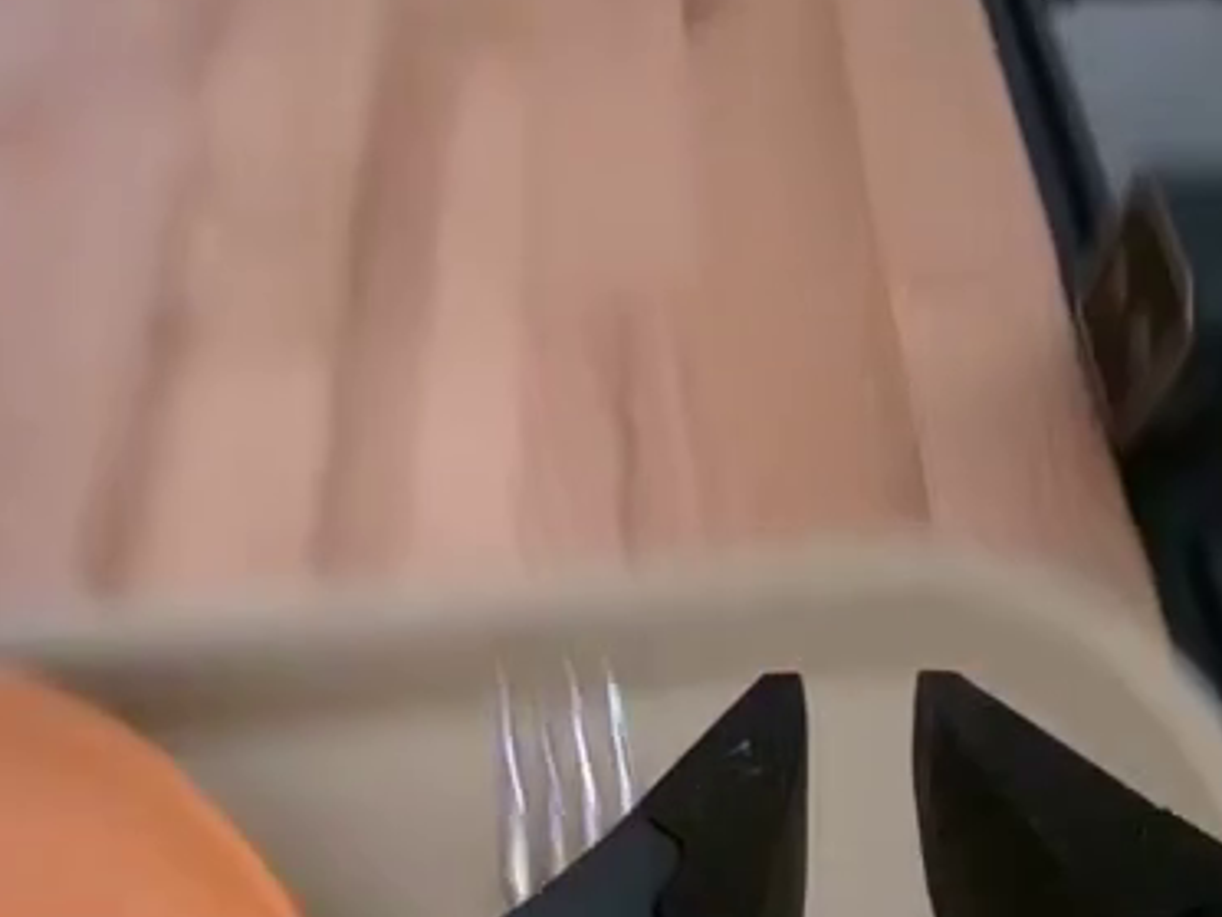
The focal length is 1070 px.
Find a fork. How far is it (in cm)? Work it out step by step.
Position in the image: (566, 797)
Endpoints: (502, 783), (633, 780)
Apparent size = sqrt((633 - 502)**2 + (783 - 780)**2) = 131 px
Actual size ~ 2.6 cm
Distance = focal length * actual size / apparent size = 1070 * 2.6 / 131 = 21.2 cm
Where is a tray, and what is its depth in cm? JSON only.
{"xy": [316, 701], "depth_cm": 21.6}
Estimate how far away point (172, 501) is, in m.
0.240
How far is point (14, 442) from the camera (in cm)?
24.9
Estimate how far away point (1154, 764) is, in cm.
18.7
